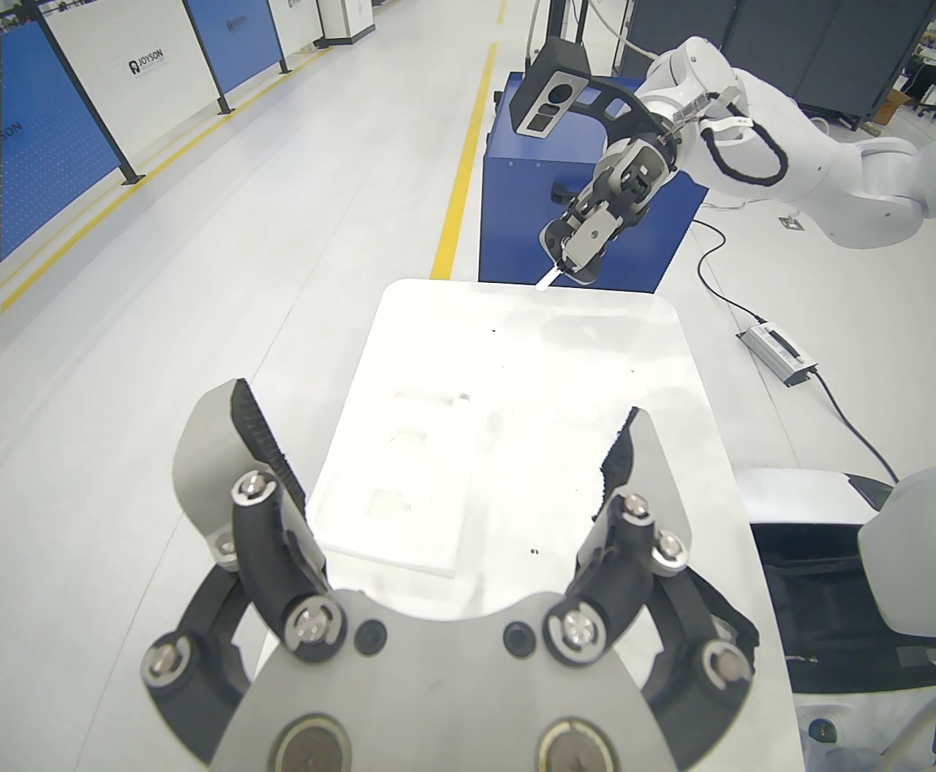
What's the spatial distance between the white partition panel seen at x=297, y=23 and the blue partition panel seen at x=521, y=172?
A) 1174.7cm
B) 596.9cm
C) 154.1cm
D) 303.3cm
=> B) 596.9cm
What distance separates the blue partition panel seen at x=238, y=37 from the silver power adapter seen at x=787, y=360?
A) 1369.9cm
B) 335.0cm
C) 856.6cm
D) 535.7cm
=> D) 535.7cm
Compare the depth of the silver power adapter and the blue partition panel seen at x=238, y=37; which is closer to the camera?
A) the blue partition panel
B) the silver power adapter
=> B) the silver power adapter
